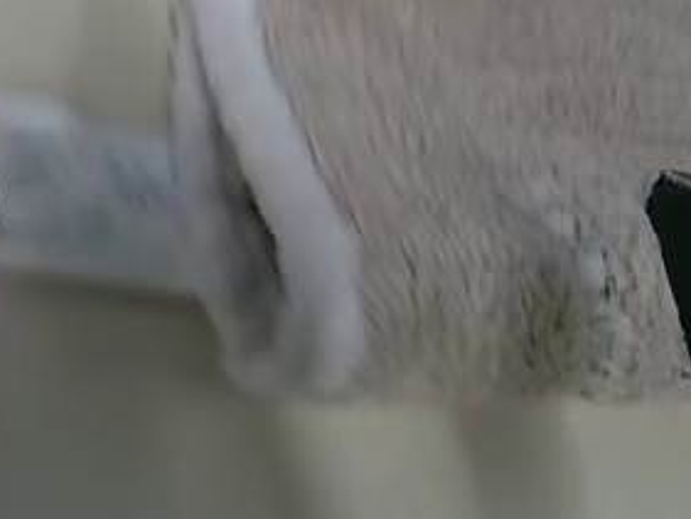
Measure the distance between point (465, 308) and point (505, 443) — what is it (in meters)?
0.022

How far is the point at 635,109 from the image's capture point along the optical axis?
0.489ft

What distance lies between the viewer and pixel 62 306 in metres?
0.122

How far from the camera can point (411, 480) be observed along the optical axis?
0.133m

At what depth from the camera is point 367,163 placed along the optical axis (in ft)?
0.423

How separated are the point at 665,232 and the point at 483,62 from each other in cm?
4.7

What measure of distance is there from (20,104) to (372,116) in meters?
0.050

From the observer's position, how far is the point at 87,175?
0.430 ft

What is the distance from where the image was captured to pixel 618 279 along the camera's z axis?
13.0 centimetres

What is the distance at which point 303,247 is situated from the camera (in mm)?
121

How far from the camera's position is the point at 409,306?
0.125 meters

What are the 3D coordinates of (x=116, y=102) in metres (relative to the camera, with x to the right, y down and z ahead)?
(-0.033, -0.023, 0.138)

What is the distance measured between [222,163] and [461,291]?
3.6cm

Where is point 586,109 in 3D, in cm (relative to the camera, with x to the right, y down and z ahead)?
(3.5, -2.2, 14.5)

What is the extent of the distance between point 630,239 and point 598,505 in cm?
3.7

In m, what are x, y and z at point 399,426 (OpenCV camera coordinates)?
(0.007, 0.022, 0.133)

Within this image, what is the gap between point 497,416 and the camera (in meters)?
0.138
